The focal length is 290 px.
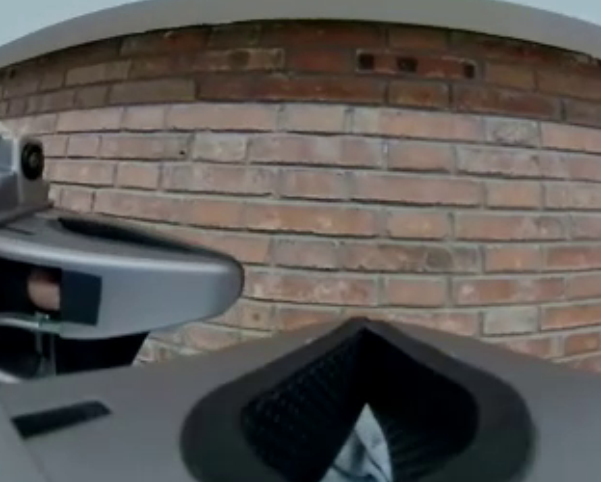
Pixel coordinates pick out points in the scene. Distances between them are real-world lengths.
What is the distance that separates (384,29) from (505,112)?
0.896 feet

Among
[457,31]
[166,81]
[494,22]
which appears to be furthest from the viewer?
[166,81]

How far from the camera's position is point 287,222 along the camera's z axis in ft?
1.636

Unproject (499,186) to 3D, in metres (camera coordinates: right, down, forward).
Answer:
(0.336, -0.084, 0.411)

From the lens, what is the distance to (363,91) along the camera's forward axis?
44.5 cm

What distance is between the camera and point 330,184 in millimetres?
476

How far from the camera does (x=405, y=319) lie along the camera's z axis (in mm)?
473

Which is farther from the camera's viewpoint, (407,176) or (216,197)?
(216,197)

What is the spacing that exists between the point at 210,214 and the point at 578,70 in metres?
0.774

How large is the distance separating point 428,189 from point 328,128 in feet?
0.658

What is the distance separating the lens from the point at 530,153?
389mm

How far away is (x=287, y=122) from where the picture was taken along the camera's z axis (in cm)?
48.0

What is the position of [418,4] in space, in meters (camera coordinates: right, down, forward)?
(0.160, -0.350, 0.317)

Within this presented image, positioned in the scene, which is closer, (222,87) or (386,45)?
(386,45)

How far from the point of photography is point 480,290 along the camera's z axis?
439 millimetres

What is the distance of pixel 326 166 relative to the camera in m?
0.477

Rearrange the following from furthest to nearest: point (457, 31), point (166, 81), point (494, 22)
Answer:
point (166, 81) → point (457, 31) → point (494, 22)

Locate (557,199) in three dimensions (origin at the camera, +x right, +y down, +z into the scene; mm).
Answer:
(454, -56, 387)

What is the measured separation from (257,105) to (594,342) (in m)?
0.806

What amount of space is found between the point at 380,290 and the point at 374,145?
0.244 metres

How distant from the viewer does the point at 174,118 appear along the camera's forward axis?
1.733ft

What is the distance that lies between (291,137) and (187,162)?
20.2 cm
